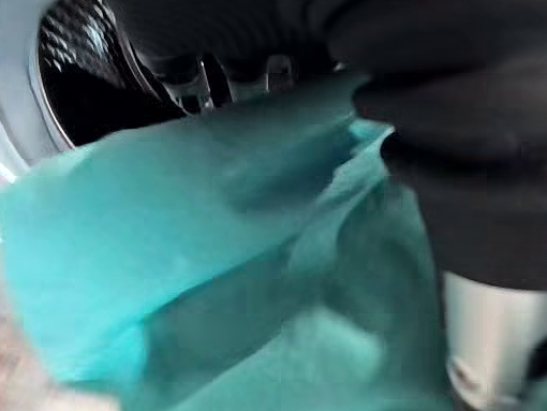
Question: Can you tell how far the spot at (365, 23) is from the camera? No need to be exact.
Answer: Roughly 60 millimetres.

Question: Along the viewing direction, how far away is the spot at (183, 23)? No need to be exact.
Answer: Roughly 84 millimetres.

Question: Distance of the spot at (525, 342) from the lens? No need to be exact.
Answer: Roughly 75 millimetres.

